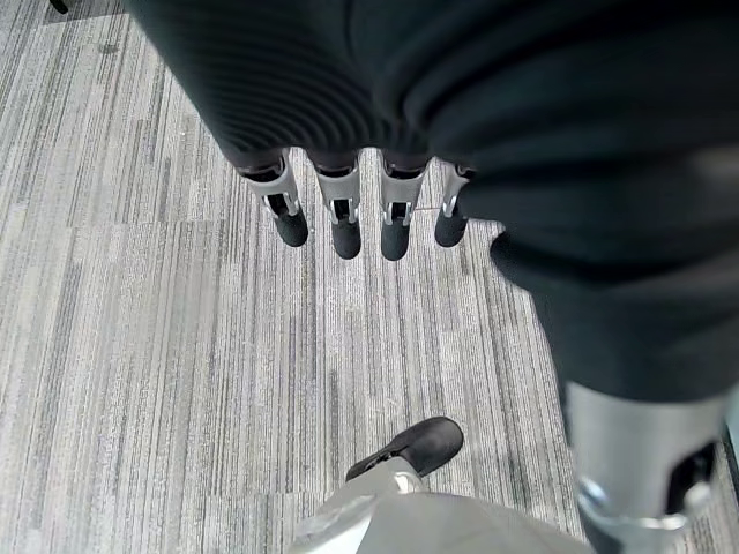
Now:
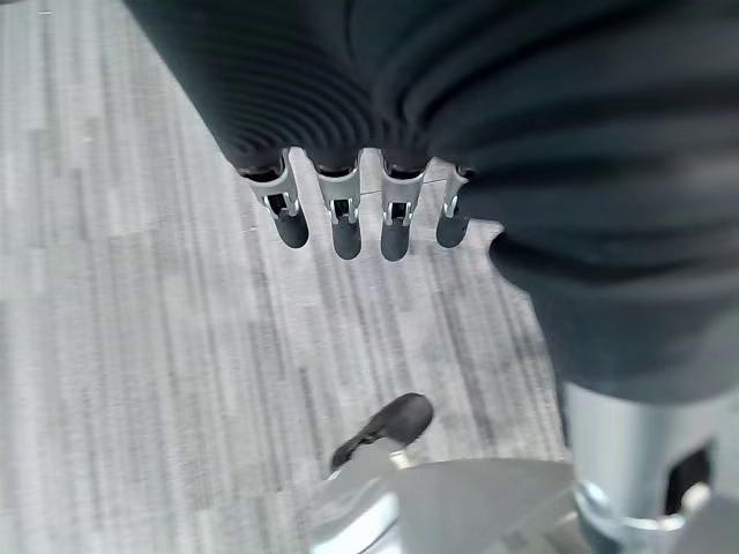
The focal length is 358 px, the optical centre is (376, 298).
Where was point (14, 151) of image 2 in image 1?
[118, 138]
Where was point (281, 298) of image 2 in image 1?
[325, 298]
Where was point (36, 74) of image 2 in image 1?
[148, 75]
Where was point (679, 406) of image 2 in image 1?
on the gripper
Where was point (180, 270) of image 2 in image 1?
[238, 259]
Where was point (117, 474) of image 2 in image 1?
[142, 443]
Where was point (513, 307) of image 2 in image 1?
hidden
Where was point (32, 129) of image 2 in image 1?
[138, 120]
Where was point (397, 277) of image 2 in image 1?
[444, 296]
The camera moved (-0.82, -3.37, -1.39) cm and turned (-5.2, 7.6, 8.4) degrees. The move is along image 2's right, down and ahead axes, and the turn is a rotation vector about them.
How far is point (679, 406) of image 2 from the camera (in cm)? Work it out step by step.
Same point in image 1: it moves with the camera, so can't triangulate
Estimated depth: about 6.1 cm
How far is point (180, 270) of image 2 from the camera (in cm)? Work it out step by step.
Same point in image 1: (238, 259)
Lens distortion: small
Without the rotation = (238, 259) rotated by (5.2, -7.6, -8.4) degrees = (171, 248)
Shift in y = 248 - 270 = -22 px
Pixels from centre = 248 - 298 = -50 px
Depth = (focal length * move down - pixels from centre * move ahead) / shift = (358 * (-3.37) - (-50) * (-1.39)) / (-22) = (-1206.46 - 69.5) / (-22) = -1275.96 / (-22) = 58.0 cm
